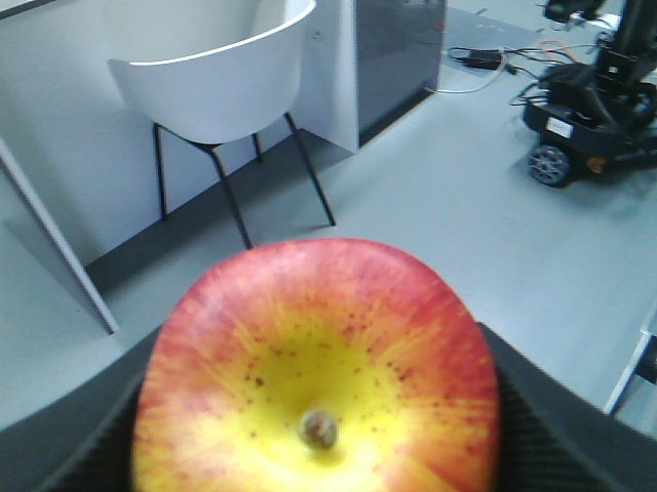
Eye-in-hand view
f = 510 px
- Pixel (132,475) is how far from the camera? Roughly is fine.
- 0.08 m
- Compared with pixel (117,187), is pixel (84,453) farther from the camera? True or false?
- False
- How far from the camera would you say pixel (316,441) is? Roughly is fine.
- 0.08 m
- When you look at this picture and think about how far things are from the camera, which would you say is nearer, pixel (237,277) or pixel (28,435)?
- Pixel (28,435)
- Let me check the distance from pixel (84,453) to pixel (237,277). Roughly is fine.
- 0.04 m
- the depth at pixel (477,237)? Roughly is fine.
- 1.76 m
